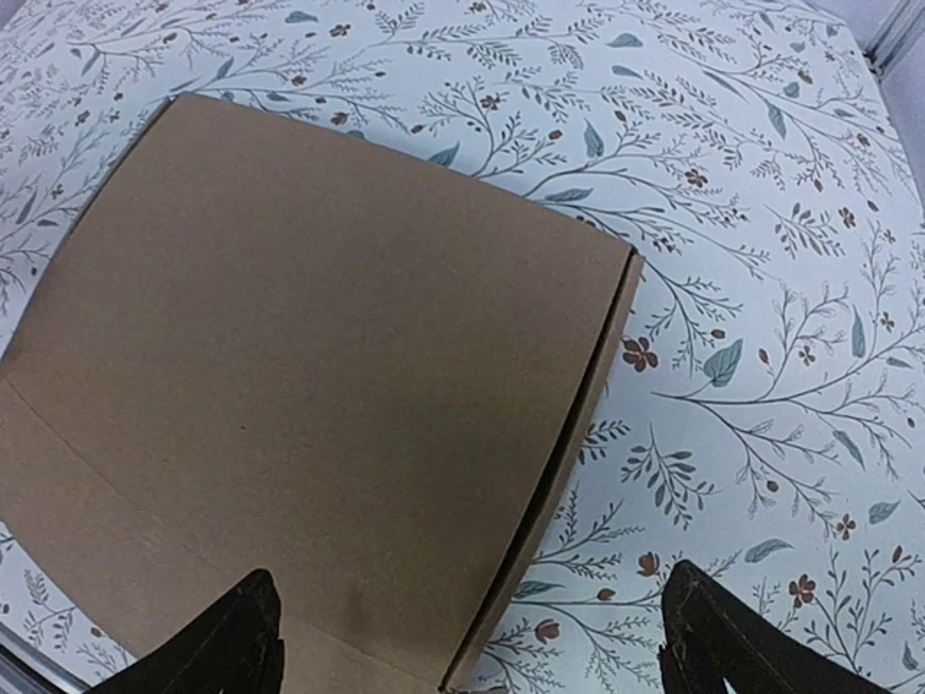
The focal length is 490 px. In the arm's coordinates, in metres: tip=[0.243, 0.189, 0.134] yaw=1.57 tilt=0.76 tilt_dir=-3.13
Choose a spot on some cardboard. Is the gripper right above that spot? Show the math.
Cardboard: pixel (310, 354)
Going straight down, the gripper lands at: (472, 564)
Offset right in the image: about -0.057 m
Offset up in the image: about 0.073 m
Image right, in the arm's axes = (cos(yaw), sin(yaw)) = (cos(1.57), sin(1.57)) = (0.001, 1.000)
Image up, in the arm's axes = (-sin(yaw), cos(yaw)) = (-1.000, 0.001)
Move = offset right * image right + offset up * image up = -0.057 * (0.001, 1.000) + 0.073 * (-1.000, 0.001) = (-0.073, -0.057) m
Target = tip + move = (0.243, 0.189) + (-0.073, -0.057) = (0.170, 0.132) m
Length of the move = sqrt((-0.073)^2 + (-0.057)^2) = 0.093 m
Lined up (within 0.02 m)? 0.093 >= 0.02, so no
